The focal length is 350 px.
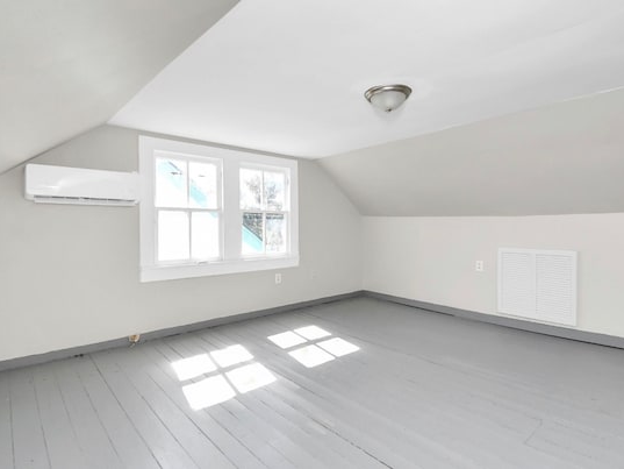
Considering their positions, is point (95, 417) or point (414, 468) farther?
point (95, 417)

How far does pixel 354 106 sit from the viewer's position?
2799 millimetres

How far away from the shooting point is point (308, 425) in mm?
2137

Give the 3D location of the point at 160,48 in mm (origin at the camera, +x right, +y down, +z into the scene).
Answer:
(-644, -797, 1547)

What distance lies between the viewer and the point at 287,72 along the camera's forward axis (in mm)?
2189

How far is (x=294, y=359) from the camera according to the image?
3148mm

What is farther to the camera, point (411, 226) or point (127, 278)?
point (411, 226)

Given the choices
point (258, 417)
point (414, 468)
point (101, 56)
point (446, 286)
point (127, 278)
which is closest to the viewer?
point (101, 56)

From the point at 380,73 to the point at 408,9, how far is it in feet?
2.14

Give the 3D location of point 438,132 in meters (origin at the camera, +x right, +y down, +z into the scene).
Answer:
(1.26, -1.01, 3.42)

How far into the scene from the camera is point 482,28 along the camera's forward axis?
1.65 m

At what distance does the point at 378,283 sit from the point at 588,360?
9.70 feet

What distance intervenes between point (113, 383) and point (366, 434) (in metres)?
1.94

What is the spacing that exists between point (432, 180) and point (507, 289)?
1.53 m

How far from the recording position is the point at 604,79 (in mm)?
2165

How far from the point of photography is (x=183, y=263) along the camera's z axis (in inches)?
153

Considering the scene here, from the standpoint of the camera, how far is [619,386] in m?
2.48

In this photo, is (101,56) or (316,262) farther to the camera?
(316,262)

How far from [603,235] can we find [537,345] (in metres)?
1.26

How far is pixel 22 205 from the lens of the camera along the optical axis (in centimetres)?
304

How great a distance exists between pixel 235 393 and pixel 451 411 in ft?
4.86

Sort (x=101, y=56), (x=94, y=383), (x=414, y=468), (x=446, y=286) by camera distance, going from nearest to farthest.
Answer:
1. (x=101, y=56)
2. (x=414, y=468)
3. (x=94, y=383)
4. (x=446, y=286)

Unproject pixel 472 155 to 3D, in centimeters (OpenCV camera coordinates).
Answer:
(164, -80, 350)
